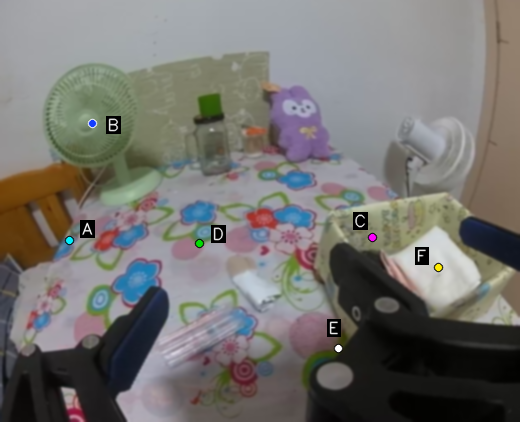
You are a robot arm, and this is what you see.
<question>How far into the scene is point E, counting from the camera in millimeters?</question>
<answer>230 millimeters</answer>
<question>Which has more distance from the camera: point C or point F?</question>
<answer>Point C</answer>
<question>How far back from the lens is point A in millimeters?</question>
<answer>421 millimeters</answer>
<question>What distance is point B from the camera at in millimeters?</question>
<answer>377 millimeters</answer>
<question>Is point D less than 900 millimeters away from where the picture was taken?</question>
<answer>Yes</answer>
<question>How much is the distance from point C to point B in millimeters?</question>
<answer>498 millimeters</answer>
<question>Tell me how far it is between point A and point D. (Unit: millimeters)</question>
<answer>308 millimeters</answer>
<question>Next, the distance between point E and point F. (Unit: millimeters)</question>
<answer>135 millimeters</answer>
